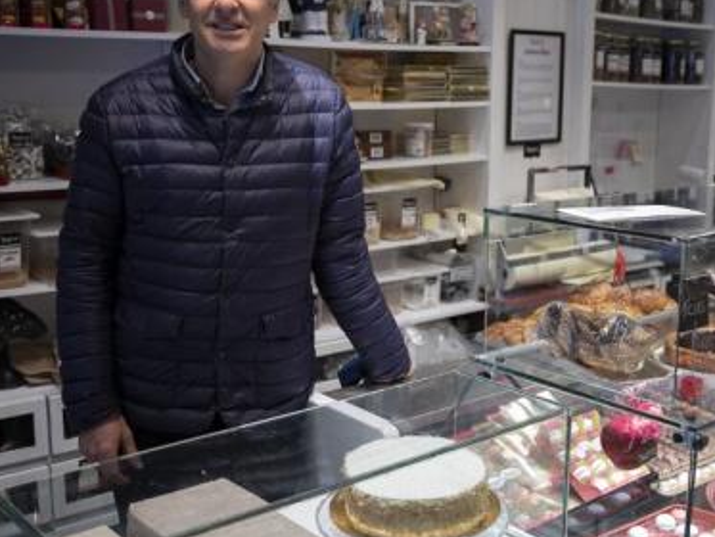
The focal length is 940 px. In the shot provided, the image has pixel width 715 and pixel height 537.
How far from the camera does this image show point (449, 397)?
5.15ft

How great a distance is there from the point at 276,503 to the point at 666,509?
92cm

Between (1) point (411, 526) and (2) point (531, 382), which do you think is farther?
(2) point (531, 382)

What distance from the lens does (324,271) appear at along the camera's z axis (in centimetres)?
218

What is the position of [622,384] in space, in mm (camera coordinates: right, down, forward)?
(496, 218, 1728)

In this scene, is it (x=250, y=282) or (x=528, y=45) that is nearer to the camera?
(x=250, y=282)

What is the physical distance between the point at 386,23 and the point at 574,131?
1.29 meters

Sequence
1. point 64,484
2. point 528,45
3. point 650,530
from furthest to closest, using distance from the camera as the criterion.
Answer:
1. point 528,45
2. point 650,530
3. point 64,484

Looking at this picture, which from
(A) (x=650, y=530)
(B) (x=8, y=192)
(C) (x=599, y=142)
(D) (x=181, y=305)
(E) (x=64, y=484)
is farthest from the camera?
(C) (x=599, y=142)

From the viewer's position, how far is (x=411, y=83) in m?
3.85

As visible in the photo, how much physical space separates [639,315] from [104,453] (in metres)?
1.15

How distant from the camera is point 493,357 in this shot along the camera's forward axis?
6.29 feet

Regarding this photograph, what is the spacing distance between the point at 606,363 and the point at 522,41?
9.19 ft

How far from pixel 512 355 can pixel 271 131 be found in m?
0.69

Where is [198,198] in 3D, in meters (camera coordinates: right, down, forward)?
(-0.32, -0.14, 1.96)

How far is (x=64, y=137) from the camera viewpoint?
3.13 meters

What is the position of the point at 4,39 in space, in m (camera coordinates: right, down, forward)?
(-1.12, -0.74, 3.15)

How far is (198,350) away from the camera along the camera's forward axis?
2.05 m

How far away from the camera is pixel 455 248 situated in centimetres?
425

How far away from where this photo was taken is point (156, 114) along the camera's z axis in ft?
6.44

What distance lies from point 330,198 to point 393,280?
184cm

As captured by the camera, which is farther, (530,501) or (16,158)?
(16,158)

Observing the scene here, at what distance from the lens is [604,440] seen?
1697mm
